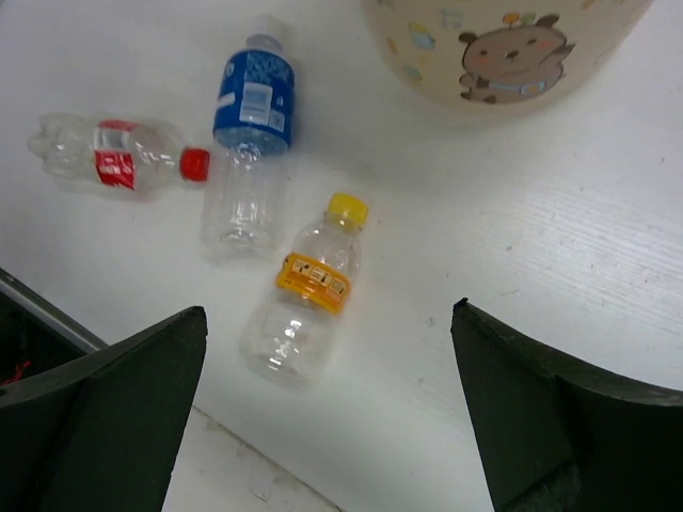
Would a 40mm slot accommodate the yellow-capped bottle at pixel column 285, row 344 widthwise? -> No
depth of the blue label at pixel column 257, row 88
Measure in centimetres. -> 33.0cm
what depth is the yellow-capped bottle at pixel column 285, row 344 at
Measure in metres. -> 0.351m
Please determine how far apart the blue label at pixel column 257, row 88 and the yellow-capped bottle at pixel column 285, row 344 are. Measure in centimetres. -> 20.7cm
